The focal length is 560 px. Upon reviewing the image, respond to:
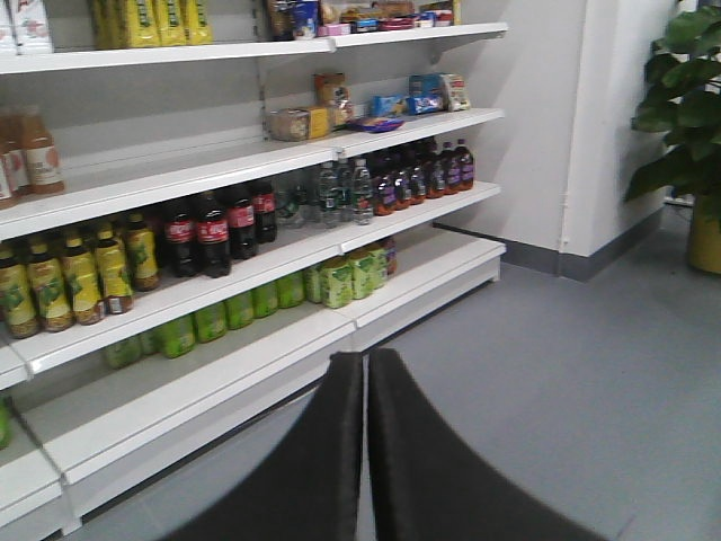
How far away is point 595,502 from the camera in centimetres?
124.0

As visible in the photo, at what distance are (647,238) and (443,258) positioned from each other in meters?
1.272

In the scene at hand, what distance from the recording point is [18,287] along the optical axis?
111.3 cm

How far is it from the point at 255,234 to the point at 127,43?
56.7 centimetres

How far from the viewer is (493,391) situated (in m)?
1.598

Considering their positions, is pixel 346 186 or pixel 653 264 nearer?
pixel 346 186

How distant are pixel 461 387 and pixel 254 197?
31.47 inches

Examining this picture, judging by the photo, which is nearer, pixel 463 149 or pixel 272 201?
pixel 272 201

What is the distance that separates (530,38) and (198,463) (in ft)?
6.505

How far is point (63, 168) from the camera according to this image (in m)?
1.345

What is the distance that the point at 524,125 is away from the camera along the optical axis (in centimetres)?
241.0

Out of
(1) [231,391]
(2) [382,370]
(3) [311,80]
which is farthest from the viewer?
(3) [311,80]

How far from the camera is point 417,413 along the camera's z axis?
3.67 inches

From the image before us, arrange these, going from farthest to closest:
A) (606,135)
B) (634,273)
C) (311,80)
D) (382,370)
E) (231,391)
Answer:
(634,273), (606,135), (311,80), (231,391), (382,370)

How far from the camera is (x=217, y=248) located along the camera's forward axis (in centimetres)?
137.2

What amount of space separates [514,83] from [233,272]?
5.173 feet

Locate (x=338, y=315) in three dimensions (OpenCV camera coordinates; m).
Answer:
(-0.056, 0.191, 1.703)

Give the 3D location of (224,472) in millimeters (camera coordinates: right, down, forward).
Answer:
(-316, 528, 1347)

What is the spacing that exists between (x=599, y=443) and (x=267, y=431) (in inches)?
33.19

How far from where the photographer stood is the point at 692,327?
202.0 centimetres

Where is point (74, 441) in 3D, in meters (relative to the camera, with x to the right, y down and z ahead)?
(-0.620, 0.415, 1.239)

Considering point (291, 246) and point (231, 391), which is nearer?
point (231, 391)

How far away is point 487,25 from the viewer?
6.830 ft
